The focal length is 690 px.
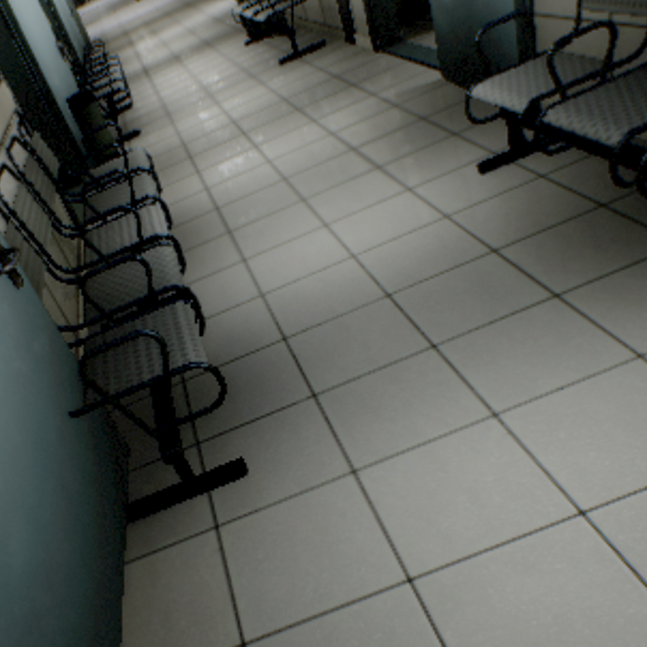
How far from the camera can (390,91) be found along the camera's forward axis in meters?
5.85

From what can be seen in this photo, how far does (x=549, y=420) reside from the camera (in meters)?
2.26

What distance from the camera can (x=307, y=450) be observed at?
244 cm

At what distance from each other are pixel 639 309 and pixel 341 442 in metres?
1.14

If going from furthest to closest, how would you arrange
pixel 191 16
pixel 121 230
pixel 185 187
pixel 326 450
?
pixel 191 16
pixel 185 187
pixel 121 230
pixel 326 450

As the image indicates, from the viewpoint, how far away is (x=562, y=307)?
2763 millimetres

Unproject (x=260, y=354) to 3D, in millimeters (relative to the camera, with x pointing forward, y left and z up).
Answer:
(3095, 296, -156)

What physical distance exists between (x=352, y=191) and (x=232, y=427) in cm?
211

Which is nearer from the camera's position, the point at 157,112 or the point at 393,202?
the point at 393,202

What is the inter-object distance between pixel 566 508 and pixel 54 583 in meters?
1.40

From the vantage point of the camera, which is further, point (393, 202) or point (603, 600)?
point (393, 202)

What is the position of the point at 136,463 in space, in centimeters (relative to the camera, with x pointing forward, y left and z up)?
(265, 76, -57)

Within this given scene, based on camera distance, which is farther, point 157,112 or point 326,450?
point 157,112

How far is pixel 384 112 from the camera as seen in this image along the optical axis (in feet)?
17.9

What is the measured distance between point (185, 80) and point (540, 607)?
872 cm

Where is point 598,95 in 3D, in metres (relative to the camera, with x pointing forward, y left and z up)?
(3.11, -1.07, 0.86)

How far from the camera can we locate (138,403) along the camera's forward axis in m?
3.03

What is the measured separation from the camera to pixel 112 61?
9.41m

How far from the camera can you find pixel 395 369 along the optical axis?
2717 millimetres

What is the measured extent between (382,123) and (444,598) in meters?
4.06

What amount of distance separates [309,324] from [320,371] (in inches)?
15.7

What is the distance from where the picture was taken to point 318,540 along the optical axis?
206 cm

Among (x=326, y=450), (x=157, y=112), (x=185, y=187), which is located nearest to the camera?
(x=326, y=450)
